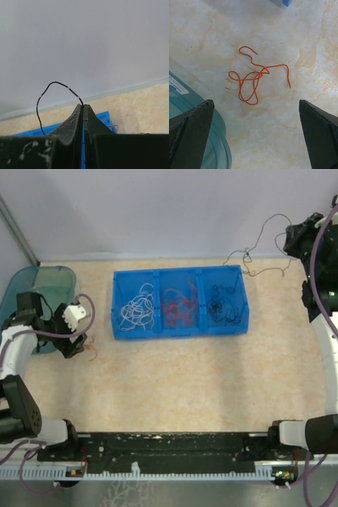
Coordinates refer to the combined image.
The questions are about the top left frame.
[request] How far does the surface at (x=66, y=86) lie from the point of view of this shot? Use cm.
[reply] 67.2 centimetres
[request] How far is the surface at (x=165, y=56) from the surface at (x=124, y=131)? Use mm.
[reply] 308 millimetres
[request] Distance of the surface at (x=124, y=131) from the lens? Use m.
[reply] 0.547 metres
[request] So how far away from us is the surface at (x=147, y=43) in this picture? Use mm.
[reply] 499 millimetres
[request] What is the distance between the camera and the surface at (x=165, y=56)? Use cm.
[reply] 54.2 centimetres
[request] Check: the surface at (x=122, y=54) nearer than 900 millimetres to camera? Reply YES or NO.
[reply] YES
